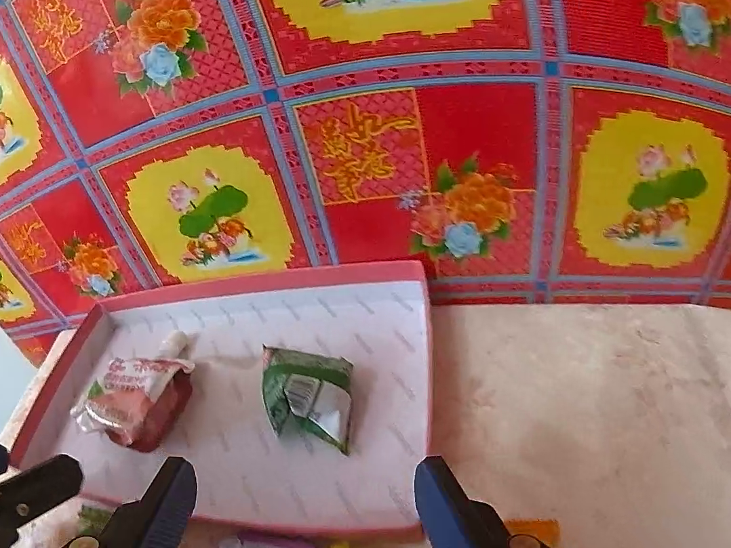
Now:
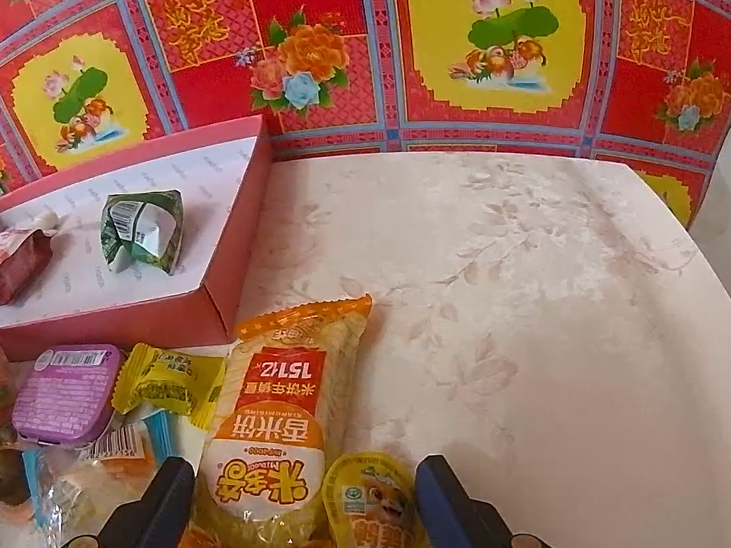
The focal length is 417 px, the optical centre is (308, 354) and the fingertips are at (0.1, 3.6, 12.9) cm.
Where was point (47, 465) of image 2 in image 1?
out of view
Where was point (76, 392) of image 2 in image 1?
out of view
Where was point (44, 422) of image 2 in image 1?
out of view
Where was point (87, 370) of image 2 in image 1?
out of view
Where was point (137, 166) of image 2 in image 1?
[277, 293]
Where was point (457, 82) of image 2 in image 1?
[609, 242]
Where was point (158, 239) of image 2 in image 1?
[338, 423]
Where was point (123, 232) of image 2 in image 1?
[296, 409]
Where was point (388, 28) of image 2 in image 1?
[558, 186]
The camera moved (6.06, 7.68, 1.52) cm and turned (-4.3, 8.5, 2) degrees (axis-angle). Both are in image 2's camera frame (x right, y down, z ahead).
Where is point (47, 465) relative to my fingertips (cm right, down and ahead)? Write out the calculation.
Same point in image 1: out of view, so can't triangulate
Estimated depth ≈ 12.6 cm
Right of the camera ≈ -9.4 cm
Down from the camera ≈ 4.0 cm
Offset = (right, down, depth) − fingertips = (-9.4, 4.0, 12.6) − (0.1, 3.6, 12.9) = (-9.5, 0.4, -0.3) cm
Between the fingers? no
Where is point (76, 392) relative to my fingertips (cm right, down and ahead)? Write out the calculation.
Same point in image 1: out of view, so can't triangulate
Estimated depth ≈ 14.6 cm
Right of the camera ≈ -9.1 cm
Down from the camera ≈ 1.5 cm
Offset = (right, down, depth) − fingertips = (-9.1, 1.5, 14.6) − (0.1, 3.6, 12.9) = (-9.2, -2.1, 1.7) cm
Between the fingers? no
